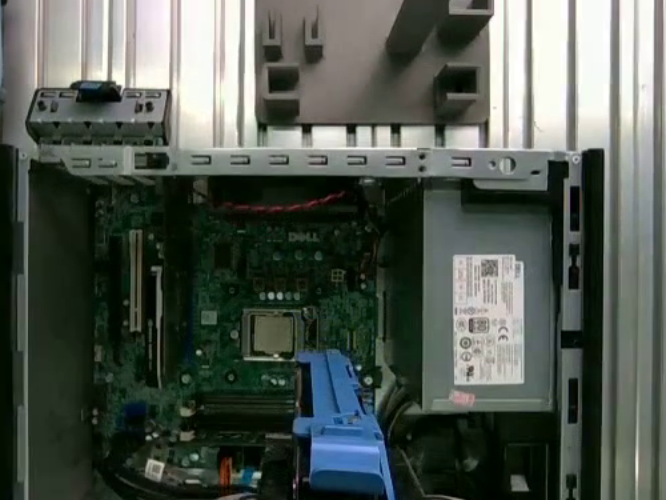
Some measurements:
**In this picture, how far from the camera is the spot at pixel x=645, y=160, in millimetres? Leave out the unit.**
492

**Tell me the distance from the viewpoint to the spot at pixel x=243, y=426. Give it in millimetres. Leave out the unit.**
436

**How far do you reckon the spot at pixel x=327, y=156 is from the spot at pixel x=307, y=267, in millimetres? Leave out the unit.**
168

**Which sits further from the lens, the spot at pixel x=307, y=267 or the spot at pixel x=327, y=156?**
spot at pixel x=307, y=267

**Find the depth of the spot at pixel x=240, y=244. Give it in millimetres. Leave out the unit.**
449

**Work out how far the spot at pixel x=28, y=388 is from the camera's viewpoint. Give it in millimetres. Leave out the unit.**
296

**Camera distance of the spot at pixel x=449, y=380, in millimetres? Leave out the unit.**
315

